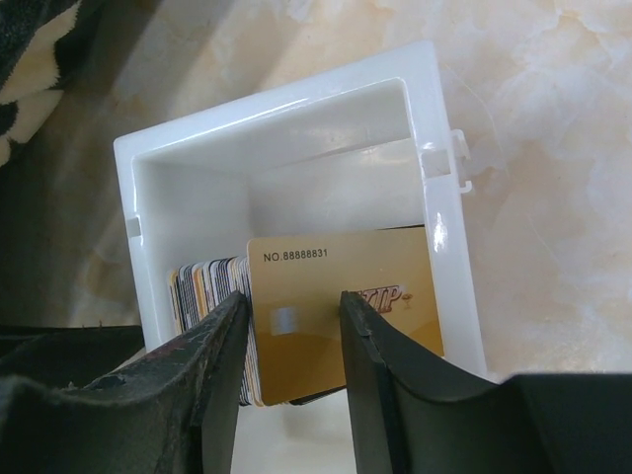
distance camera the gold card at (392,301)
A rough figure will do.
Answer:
About 156 mm.
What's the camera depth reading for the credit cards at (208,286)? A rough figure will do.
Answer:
About 156 mm.
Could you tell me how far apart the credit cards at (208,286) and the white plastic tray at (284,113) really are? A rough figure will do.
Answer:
About 67 mm.
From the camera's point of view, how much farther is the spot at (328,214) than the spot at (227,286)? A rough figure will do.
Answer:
About 61 mm.
